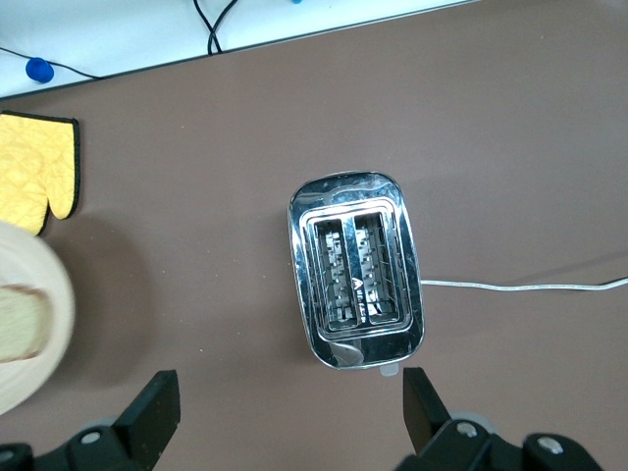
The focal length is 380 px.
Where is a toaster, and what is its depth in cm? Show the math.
Pixel: (355, 270)
Endpoints: (340, 174), (372, 366)
Size in the image = √((372 - 340)² + (366 - 174)²) = 195 px
True size ≈ 24.6 cm
Depth = focal length × true size / size in the image = 380 × 24.6 / 195 = 47.9 cm
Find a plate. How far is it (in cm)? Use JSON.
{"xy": [25, 378], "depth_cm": 62.6}
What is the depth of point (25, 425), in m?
0.68
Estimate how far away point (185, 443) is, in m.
0.67
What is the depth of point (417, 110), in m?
0.66
